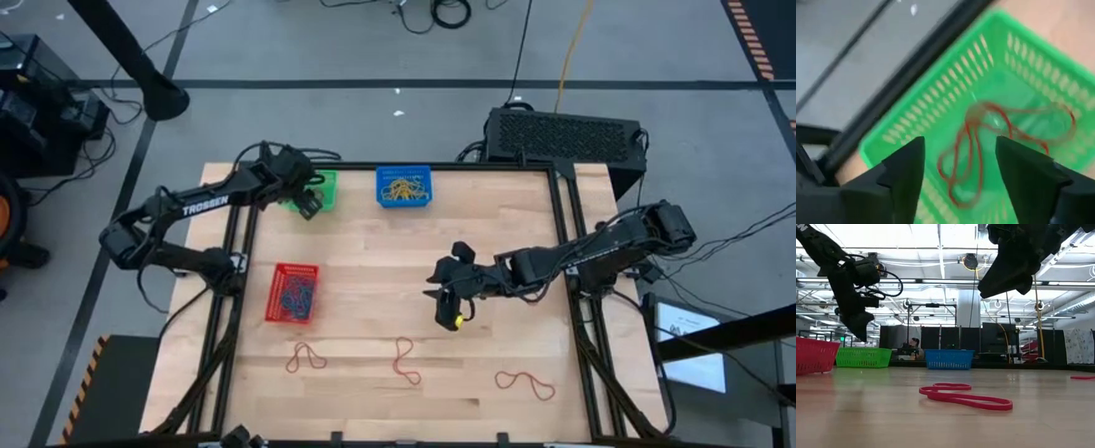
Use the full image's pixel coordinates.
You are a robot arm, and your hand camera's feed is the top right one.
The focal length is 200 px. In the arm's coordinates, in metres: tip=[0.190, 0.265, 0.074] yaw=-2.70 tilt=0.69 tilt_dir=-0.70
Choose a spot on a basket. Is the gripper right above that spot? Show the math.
Basket: at (1034, 69)
Spot straight below the gripper: (981, 156)
Offset right in the image ≈ 0.046 m
Offset up in the image ≈ 0.060 m
Image right, in the arm's axes = (cos(yaw), sin(yaw)) = (cos(-2.70), sin(-2.70)) = (-0.904, -0.427)
Image up, in the arm's axes = (-sin(yaw), cos(yaw)) = (0.427, -0.904)
Move = offset right × image right + offset up × image up = 0.046 × (-0.904, -0.427) + 0.060 × (0.427, -0.904) = (-0.016, -0.074) m
Target = tip + move = (0.190, 0.265) + (-0.016, -0.074) = (0.174, 0.191) m
Length of the move = √((-0.016)² + (-0.074)²) = 0.076 m
Lined up (within 0.02 m)? 0.076 ≥ 0.02, so no
